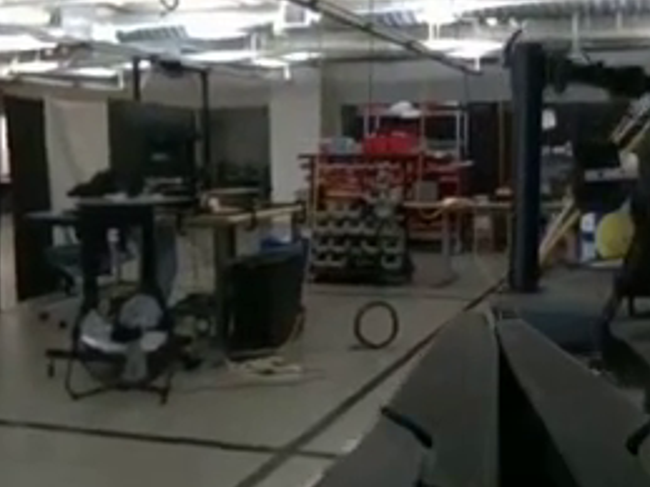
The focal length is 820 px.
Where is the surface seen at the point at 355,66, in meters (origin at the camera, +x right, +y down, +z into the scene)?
(0.220, -1.216, 5.557)

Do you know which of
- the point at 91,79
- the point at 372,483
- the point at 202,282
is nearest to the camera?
the point at 372,483

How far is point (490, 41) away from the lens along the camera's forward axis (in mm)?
5341

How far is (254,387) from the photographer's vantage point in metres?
4.138

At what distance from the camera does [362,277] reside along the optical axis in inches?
223.81

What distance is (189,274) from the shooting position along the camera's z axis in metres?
5.335

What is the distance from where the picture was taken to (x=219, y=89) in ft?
18.445

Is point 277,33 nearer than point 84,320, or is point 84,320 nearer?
point 84,320

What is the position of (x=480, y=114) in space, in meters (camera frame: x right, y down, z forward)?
(1.071, -0.885, 5.448)

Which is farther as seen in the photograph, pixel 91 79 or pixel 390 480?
pixel 91 79

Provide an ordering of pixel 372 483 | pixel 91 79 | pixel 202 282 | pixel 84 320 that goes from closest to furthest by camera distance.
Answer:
pixel 372 483
pixel 84 320
pixel 202 282
pixel 91 79

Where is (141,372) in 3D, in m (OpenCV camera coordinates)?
(-0.946, 0.676, 4.477)

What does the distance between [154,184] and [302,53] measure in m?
1.340

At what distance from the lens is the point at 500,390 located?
84 mm

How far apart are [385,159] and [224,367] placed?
184.8 centimetres

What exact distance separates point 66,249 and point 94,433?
168.0cm

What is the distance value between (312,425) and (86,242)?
1917 millimetres

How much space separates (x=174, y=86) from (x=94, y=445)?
2825 millimetres

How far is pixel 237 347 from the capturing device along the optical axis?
488.7cm

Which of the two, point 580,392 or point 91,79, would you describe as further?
point 91,79

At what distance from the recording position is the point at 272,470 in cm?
314.9

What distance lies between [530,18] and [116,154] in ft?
9.109

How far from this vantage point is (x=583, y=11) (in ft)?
16.900
